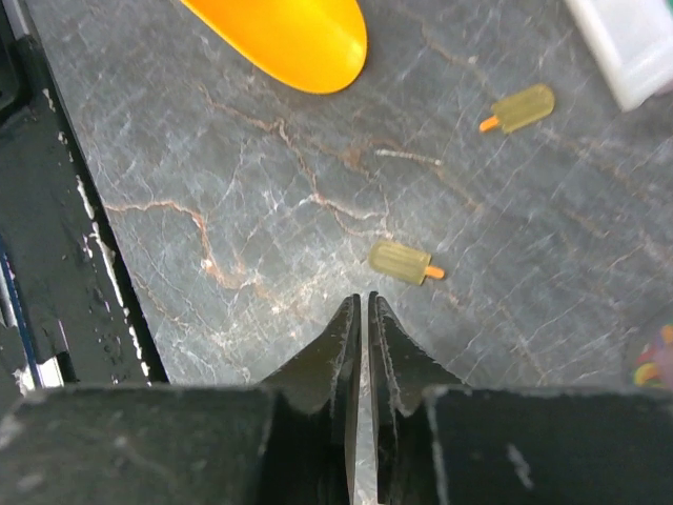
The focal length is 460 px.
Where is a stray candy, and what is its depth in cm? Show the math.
Position in the image: (401, 262)
Edges: (370, 251), (444, 277)
Apparent span = √((444 - 370)² + (277 - 251)²) = 78 px
Real span ≈ 3.7 cm
Distance = focal length × real span / apparent span = 460 × 3.7 / 78 = 21.8 cm
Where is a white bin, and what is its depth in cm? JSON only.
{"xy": [651, 63], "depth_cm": 16.7}
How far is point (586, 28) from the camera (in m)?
0.188
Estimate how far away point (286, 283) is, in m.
0.223
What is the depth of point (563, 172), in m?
0.205
